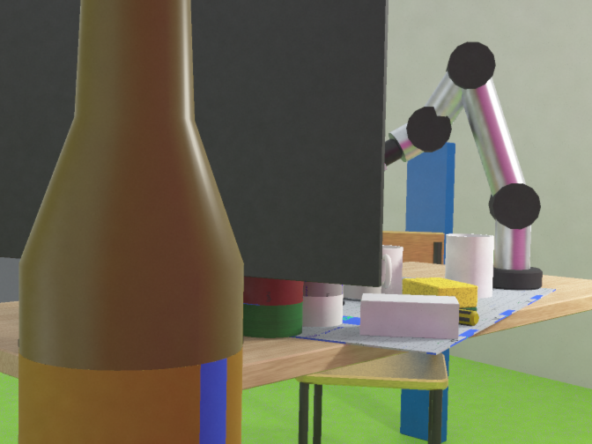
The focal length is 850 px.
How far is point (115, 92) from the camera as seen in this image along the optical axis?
0.215 metres

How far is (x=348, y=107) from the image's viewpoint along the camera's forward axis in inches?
33.64

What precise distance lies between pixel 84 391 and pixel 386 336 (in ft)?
2.874

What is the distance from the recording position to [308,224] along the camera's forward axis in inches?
34.61

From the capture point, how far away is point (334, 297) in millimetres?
1126

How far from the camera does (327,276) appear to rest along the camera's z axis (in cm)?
87.2

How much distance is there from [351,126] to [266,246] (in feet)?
0.515

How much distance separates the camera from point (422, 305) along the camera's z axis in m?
1.053

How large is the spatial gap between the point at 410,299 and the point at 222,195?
0.978ft

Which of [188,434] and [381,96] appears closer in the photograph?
[188,434]

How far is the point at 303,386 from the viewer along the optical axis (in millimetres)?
2440

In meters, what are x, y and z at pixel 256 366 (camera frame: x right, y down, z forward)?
(-0.042, 0.155, 0.913)

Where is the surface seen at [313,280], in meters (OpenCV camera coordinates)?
(0.018, 0.061, 0.880)

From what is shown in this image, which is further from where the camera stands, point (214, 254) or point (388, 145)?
point (388, 145)

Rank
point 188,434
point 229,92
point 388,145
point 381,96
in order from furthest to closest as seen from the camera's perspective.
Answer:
point 388,145 → point 229,92 → point 381,96 → point 188,434

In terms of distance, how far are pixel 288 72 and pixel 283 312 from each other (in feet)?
1.010

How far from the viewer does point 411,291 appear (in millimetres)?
1318
